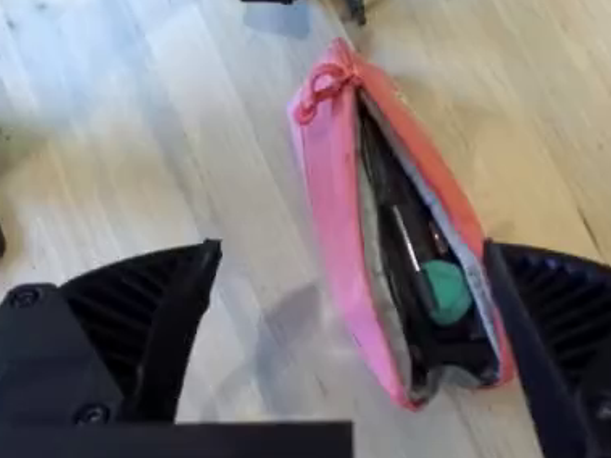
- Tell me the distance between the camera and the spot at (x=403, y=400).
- 32.7cm
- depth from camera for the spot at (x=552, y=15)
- 40.8cm
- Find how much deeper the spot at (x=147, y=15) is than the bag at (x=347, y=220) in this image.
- 11.6cm
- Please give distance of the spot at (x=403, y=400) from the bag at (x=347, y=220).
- 10.4cm
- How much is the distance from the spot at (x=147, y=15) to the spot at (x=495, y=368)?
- 34.9cm
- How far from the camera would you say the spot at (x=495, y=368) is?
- 33.2cm
